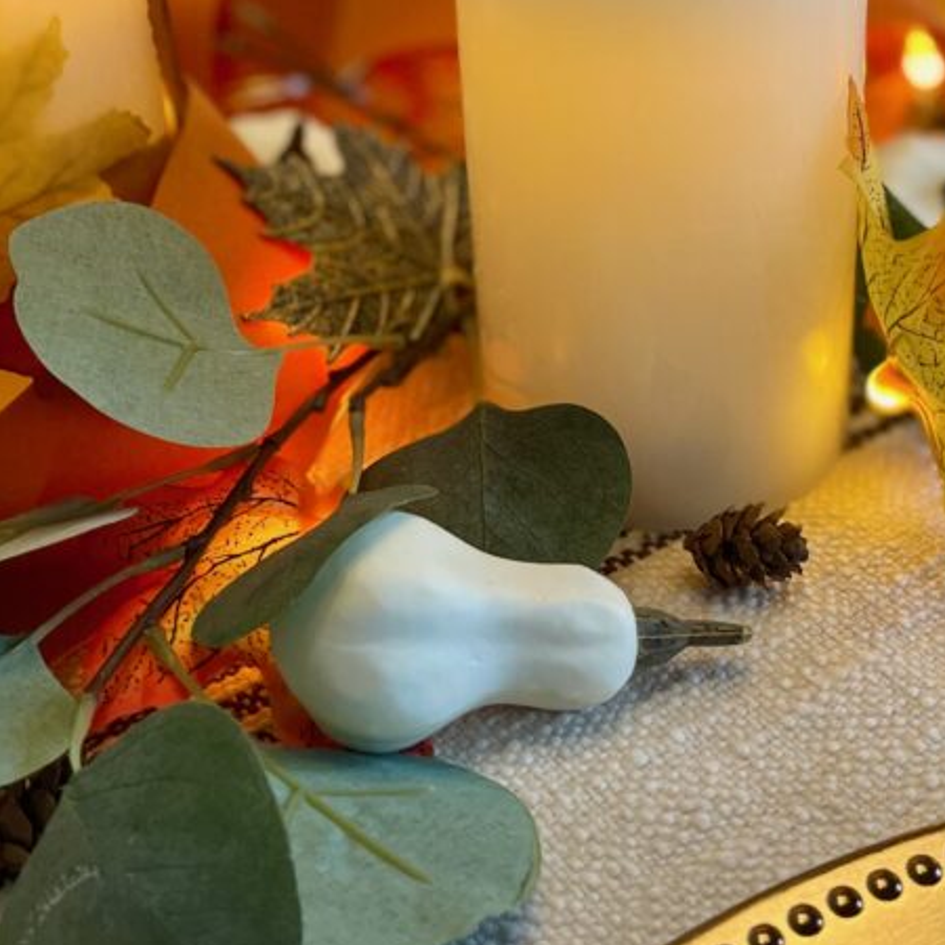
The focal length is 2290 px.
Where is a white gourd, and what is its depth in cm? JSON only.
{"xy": [446, 637], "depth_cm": 36.9}
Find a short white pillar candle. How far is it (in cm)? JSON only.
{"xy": [664, 108], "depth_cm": 40.1}
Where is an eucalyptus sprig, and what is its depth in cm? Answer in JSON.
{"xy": [190, 775], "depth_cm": 33.8}
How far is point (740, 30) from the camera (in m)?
0.397
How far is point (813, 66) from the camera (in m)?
0.410
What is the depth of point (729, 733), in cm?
39.2
